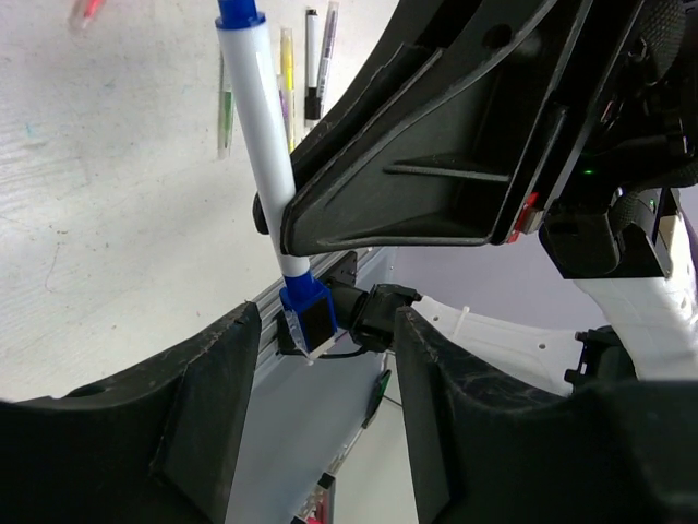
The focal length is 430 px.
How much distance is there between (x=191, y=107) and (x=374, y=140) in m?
0.265

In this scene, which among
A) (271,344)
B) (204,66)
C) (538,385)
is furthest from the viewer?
(271,344)

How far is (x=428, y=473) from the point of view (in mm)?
79

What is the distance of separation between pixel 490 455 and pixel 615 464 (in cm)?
2.4

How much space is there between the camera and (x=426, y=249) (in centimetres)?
84.6

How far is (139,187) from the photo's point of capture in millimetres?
307

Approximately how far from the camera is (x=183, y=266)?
1.211 feet

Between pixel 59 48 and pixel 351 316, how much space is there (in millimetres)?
420

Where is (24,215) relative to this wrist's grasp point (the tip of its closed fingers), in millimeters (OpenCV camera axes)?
(-178, -46, 95)

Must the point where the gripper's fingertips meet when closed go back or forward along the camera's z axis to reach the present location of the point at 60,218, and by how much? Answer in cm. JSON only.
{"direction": "forward", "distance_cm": 11.4}

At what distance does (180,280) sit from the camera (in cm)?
37.1

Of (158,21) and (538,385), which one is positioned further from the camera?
(538,385)

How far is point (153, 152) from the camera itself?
309mm

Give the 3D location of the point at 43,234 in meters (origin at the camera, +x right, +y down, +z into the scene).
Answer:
(-0.181, -0.019, 0.257)

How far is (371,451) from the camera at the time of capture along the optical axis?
1.291m

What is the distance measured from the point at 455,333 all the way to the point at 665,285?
0.822 ft

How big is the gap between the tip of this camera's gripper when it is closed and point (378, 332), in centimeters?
40.5

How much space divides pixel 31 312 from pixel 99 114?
0.131 meters

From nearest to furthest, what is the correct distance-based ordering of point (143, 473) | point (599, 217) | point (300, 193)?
point (143, 473)
point (300, 193)
point (599, 217)

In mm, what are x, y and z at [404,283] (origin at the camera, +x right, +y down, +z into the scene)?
(133, 36, 906)

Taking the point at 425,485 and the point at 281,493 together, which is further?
the point at 281,493

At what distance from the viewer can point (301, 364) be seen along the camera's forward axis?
64.3 cm

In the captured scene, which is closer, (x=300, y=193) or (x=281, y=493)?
(x=300, y=193)

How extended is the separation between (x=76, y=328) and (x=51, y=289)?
37 mm

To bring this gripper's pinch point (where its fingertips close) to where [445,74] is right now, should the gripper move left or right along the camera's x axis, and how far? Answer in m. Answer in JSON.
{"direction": "right", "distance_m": 0.034}

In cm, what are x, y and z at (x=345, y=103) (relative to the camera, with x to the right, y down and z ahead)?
(0.1, -4.7, 12.4)

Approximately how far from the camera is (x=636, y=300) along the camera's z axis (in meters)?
0.279
